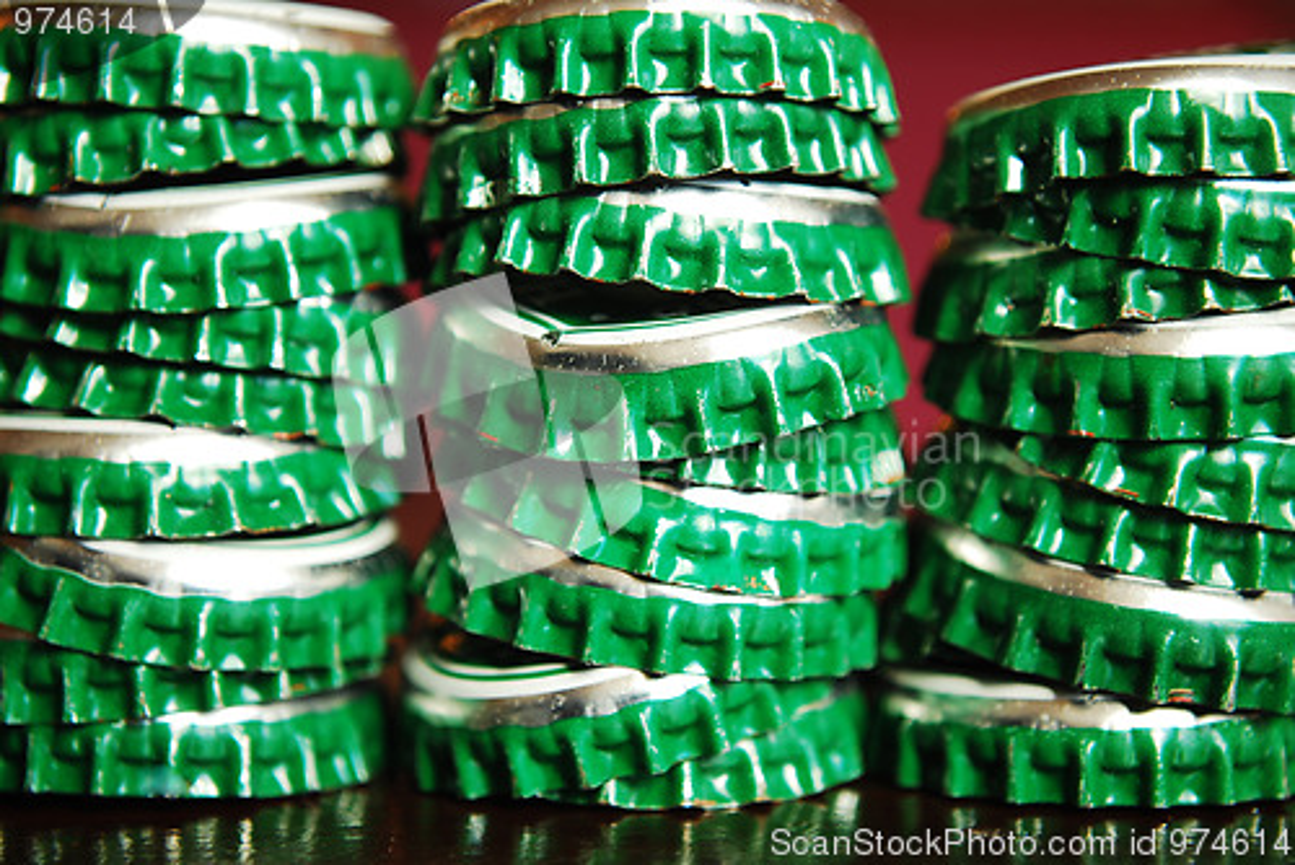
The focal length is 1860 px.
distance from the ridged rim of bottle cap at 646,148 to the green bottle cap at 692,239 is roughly 7mm
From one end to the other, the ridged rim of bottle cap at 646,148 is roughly 31mm.
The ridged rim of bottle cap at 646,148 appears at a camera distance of 126mm.
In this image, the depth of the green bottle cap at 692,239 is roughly 127mm.
